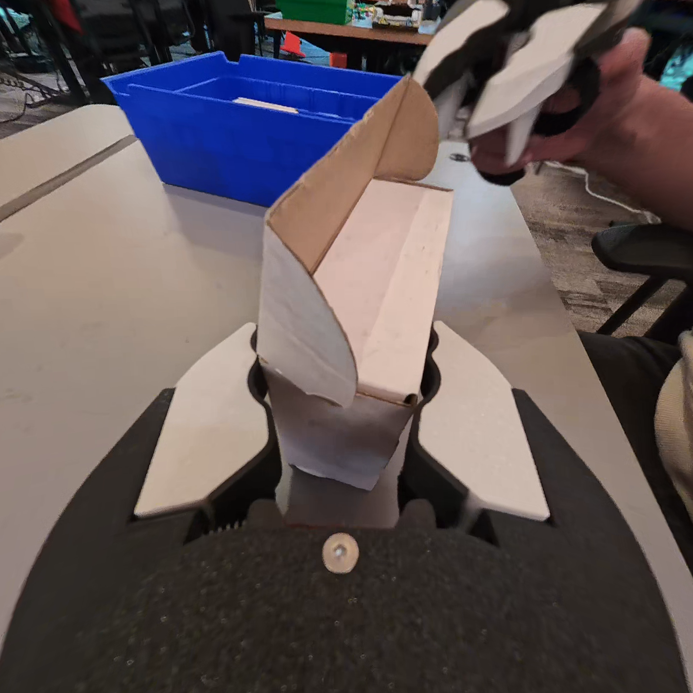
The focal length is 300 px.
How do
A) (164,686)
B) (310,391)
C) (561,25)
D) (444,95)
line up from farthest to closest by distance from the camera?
(444,95), (561,25), (310,391), (164,686)

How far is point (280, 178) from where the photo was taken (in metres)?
0.324

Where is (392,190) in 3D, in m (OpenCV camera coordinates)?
(0.025, -0.084, 0.160)

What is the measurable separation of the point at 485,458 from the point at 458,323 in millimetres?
206

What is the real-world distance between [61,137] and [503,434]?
0.706 m

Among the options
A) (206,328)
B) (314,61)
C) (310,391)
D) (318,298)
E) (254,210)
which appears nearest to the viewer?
(318,298)

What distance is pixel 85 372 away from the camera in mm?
208

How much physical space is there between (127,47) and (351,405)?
332.8cm

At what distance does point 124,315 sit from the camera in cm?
24.3

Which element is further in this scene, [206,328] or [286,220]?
[206,328]

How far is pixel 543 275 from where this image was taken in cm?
30.8

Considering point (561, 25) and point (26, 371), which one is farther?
point (26, 371)

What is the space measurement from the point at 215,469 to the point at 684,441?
0.384 m

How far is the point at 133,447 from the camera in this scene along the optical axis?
7.1 cm

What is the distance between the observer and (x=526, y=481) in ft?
0.209

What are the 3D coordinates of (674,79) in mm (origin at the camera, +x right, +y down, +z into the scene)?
(2310, -1875, 2096)

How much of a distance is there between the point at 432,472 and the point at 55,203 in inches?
19.19

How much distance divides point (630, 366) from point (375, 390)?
0.393m

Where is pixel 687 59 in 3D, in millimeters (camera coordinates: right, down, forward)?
(2283, -1919, 1993)

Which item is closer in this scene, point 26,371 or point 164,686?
point 164,686

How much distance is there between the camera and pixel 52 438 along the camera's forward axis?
0.179 meters

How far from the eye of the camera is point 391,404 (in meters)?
0.093

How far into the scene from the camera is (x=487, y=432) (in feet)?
0.246
